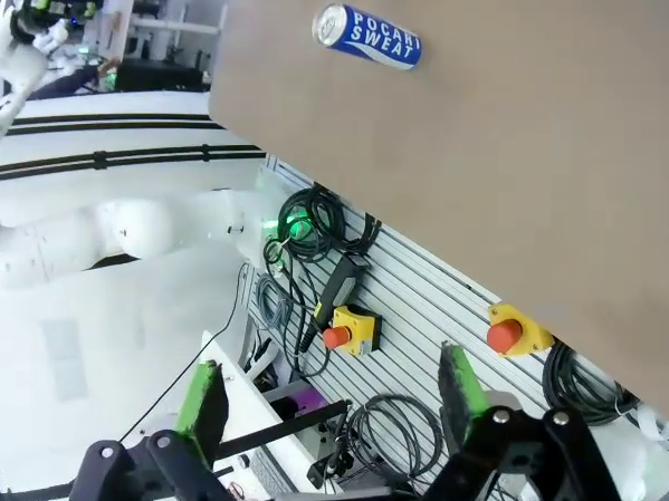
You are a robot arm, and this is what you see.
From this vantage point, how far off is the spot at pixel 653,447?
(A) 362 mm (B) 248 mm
A
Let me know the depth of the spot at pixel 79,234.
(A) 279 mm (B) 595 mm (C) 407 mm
B
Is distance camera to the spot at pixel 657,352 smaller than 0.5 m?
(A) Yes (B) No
A
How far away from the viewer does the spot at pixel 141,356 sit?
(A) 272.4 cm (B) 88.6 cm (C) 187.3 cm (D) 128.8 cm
C
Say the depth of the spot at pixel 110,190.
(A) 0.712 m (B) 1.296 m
B
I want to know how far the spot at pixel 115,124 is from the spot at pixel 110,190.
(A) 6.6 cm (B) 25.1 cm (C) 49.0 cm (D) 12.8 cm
B
